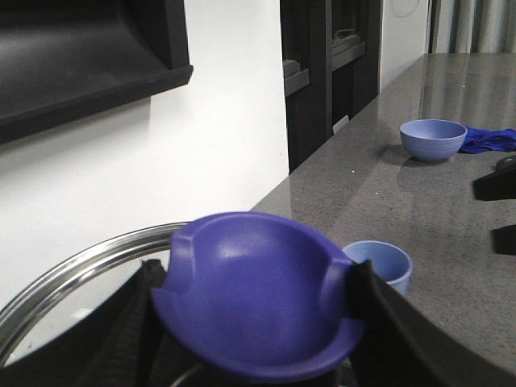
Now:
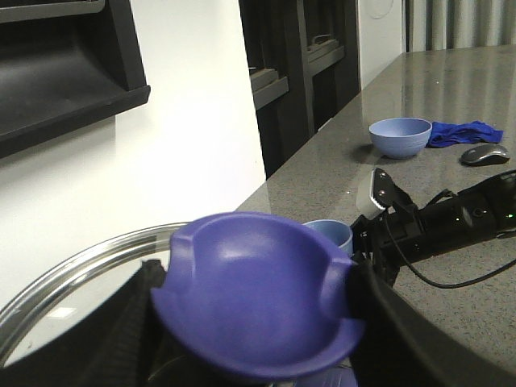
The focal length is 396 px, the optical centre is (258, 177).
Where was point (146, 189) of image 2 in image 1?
[175, 176]
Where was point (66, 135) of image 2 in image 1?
[102, 113]
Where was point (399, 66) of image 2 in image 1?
[420, 67]
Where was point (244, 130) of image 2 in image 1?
[273, 121]
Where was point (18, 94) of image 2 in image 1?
[60, 64]
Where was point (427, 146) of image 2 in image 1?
[460, 151]
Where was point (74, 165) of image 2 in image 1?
[108, 145]
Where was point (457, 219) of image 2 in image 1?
moved
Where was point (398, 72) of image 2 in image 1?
[419, 73]
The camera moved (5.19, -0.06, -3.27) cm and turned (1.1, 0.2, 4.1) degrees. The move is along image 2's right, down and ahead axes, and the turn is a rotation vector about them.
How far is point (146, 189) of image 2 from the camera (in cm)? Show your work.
In image 1: (175, 176)
Lens distortion: small
Without the rotation = (175, 176) rotated by (-1.1, -0.2, -4.1) degrees = (174, 190)
Parallax in x = 174 − 146 = 28 px
Pixels from centre = 174 − 258 = -84 px
Depth = (focal length × move right − pixels from centre × move ahead) / parallax = (396 × 5.19 − (-84) × (-3.27)) / 28 = (2055.24 − 274.68) / 28 = 1780.56 / 28 = 63.6 cm
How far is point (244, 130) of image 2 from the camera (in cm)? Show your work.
In image 1: (273, 121)
Lens distortion: small
Without the rotation = (273, 121) rotated by (-1.1, -0.2, -4.1) degrees = (268, 128)
Parallax in x = 268 − 244 = 24 px
Pixels from centre = 268 − 258 = 10 px
Depth = (focal length × move right − pixels from centre × move ahead) / parallax = (396 × 5.19 − 10 × (-3.27)) / 24 = (2055.24 − (-32.7)) / 24 = 2087.94 / 24 = 87.0 cm
